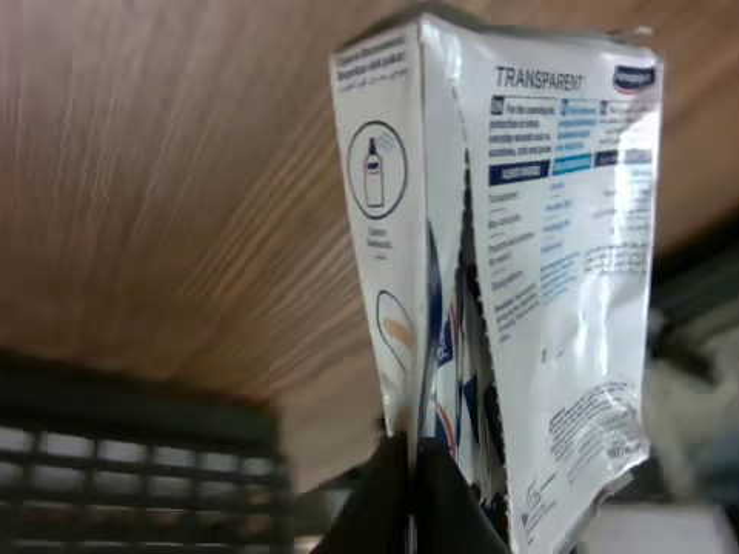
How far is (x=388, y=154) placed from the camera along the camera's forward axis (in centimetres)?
7.5

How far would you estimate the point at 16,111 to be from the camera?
20.3 centimetres

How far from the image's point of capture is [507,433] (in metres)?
0.10

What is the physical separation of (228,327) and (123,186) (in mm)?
128

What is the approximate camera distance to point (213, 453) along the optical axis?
0.41m

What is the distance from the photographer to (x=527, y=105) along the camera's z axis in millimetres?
88

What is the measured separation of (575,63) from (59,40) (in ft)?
0.57

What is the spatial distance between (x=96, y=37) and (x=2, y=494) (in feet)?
0.96

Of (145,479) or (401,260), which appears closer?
(401,260)

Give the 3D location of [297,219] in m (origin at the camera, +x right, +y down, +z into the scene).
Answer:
(-0.035, -0.029, 0.255)

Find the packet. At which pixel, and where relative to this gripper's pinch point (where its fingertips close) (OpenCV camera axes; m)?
(542, 263), offset (0.027, -0.037, 0.005)

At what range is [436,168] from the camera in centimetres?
7.4

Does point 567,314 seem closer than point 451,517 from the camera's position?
No

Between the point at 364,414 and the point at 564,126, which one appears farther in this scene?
the point at 364,414

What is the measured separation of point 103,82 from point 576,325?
187mm

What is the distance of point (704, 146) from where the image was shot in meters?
0.23

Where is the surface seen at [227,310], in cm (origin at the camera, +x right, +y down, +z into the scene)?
(-8.8, 2.1, 32.1)

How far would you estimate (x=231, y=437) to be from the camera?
43.1 centimetres
